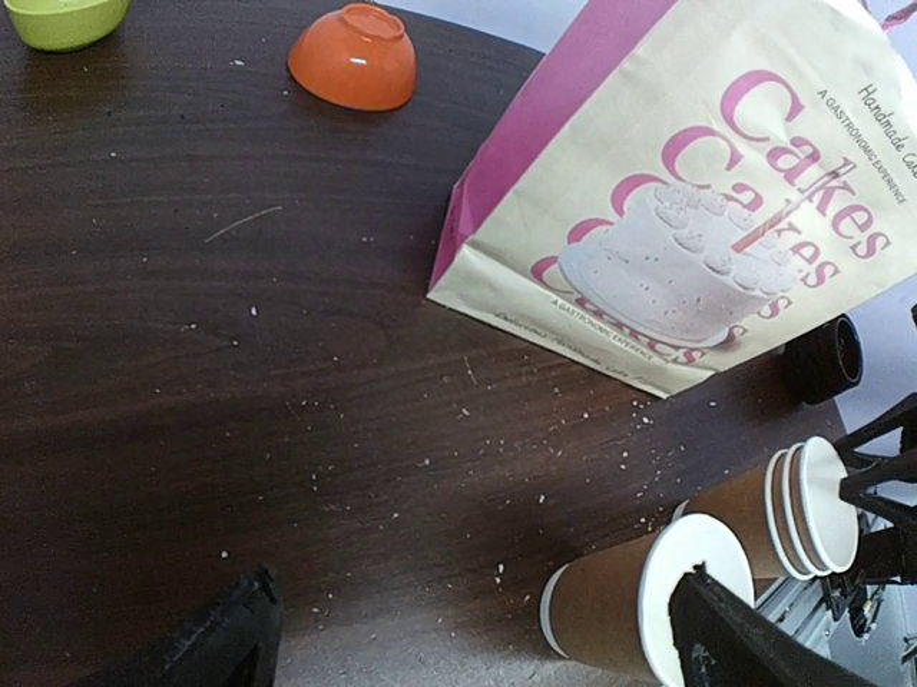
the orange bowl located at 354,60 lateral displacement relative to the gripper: 9.7 centimetres to the left
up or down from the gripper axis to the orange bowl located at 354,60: up
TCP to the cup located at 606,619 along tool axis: 5.9 centimetres
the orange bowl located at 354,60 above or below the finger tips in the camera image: above
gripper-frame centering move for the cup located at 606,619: 5.8 centimetres to the right, 9.8 centimetres down
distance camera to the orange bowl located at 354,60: 31.8 centimetres
